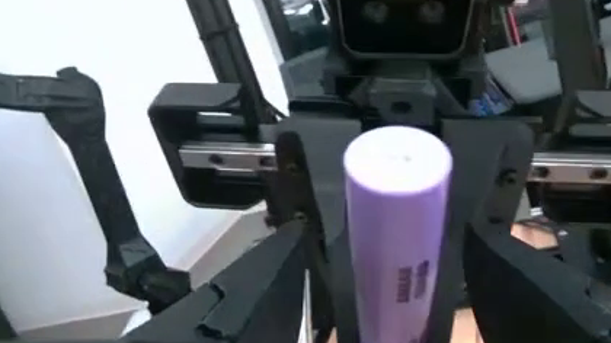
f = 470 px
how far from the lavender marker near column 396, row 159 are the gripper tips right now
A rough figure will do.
I estimate 3 cm.
